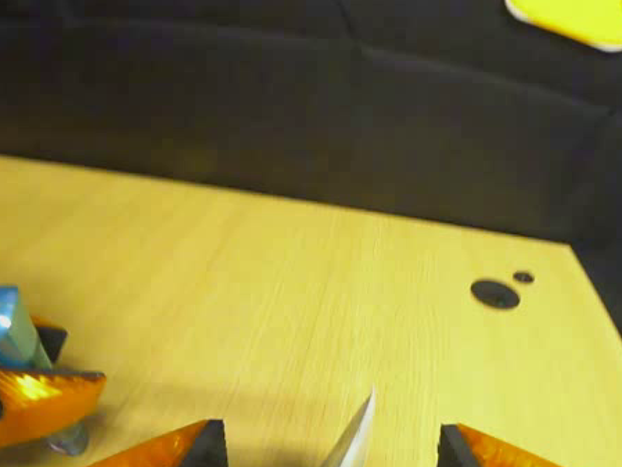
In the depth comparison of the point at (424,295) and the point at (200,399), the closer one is the point at (200,399).
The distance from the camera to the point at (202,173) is 55.6 cm.
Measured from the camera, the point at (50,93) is 48.9 cm away.
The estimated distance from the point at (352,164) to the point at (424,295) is 19.6 cm.
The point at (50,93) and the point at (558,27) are 61.5 cm apart.
